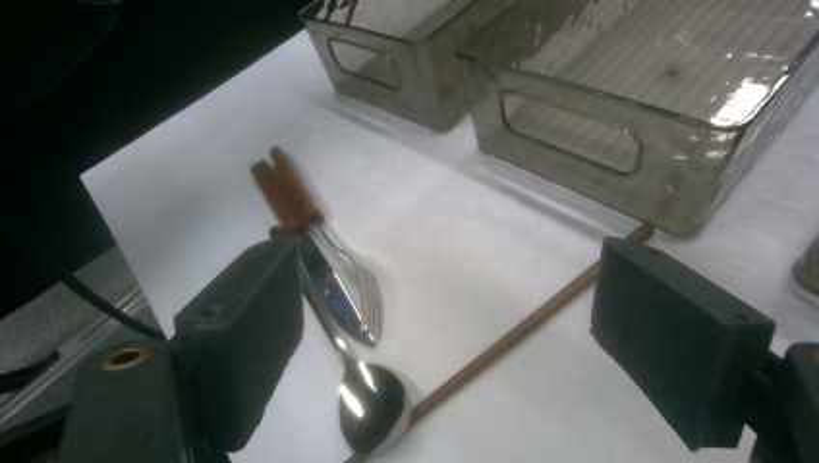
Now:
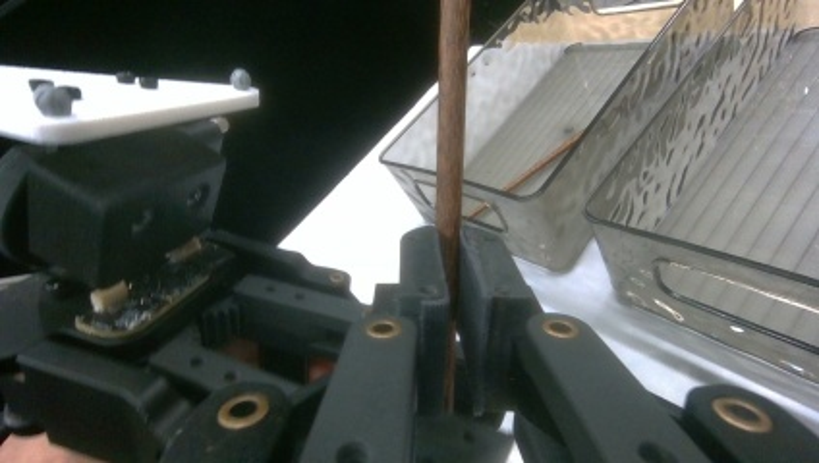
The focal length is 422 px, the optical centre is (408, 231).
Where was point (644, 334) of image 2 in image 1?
[492, 174]
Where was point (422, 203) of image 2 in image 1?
[333, 68]
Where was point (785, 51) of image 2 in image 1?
out of view
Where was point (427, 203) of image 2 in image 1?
[338, 66]
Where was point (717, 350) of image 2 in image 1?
[539, 184]
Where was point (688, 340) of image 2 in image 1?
[522, 178]
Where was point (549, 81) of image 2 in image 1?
out of view
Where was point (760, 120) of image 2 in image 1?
[616, 37]
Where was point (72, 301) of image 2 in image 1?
out of view
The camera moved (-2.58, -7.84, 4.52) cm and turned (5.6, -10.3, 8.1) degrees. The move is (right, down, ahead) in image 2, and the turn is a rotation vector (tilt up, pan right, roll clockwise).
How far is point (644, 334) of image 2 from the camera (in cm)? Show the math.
Match in image 1: (492, 174)
Lens distortion: small
Corrected for the turn = (492, 174) rotated by (-5.6, 10.3, -8.1) degrees = (567, 196)
Parallax in y = 196 - 334 = -138 px
Pixels from centre = 196 - 231 = -35 px
Depth = (focal length * move down - pixels from centre * move ahead) / parallax = (422 * (-7.84) - (-35) * 4.52) / (-138) = (-3308.48 - (-158.2)) / (-138) = -3150.28 / (-138) = 22.8 cm
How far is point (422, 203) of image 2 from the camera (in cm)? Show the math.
Match in image 1: (333, 68)
Lens distortion: small
Corrected for the turn = (333, 68) rotated by (-5.6, 10.3, -8.1) degrees = (392, 123)
Parallax in y = 123 - 203 = -80 px
Pixels from centre = 123 - 231 = -108 px
Depth = (focal length * move down - pixels from centre * move ahead) / parallax = (422 * (-7.84) - (-108) * 4.52) / (-80) = (-3308.48 - (-488.16)) / (-80) = -2820.32 / (-80) = 35.3 cm
